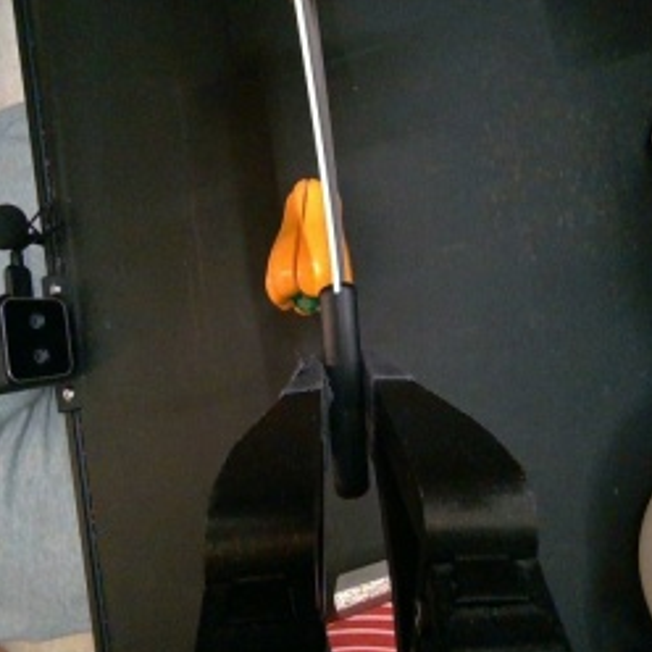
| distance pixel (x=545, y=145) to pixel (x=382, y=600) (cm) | 24 |
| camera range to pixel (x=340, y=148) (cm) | 28 |
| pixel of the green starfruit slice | can't see any green starfruit slice |
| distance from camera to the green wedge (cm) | green wedge not visible |
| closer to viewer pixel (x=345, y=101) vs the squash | squash |
